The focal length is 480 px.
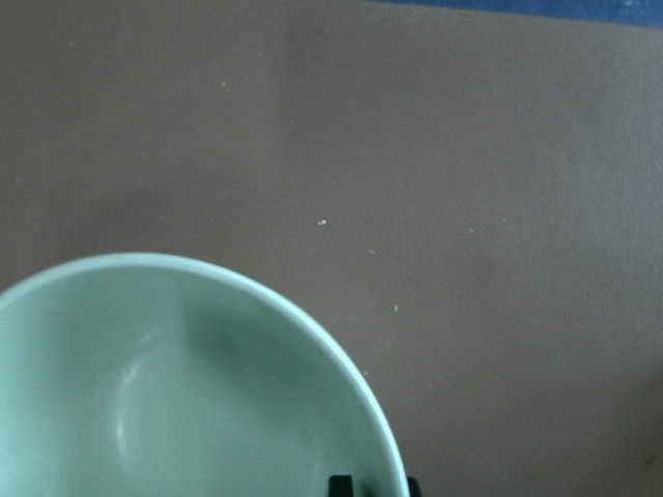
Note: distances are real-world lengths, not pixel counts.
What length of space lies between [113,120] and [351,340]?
11.7 cm

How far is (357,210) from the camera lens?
16.7 centimetres

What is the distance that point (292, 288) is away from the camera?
170 mm

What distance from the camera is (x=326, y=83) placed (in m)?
0.167

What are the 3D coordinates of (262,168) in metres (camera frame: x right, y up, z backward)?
(-0.025, 0.028, -0.170)

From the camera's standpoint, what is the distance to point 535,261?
0.162m

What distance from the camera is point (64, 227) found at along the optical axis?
17.7cm

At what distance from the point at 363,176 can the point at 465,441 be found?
3.90 inches

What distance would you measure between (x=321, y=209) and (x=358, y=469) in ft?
0.303

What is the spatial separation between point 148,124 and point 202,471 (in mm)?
126

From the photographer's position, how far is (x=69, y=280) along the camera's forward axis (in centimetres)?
15.6

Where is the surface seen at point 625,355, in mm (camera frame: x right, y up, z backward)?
(98, -37, -161)

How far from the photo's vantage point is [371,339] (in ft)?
0.552

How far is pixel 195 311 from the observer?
0.168m

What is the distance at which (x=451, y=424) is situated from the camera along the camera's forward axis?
0.547ft

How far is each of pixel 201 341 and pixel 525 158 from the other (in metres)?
0.129

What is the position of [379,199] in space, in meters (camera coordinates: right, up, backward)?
(0.016, 0.017, -0.166)

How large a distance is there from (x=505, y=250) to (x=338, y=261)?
2.25 inches
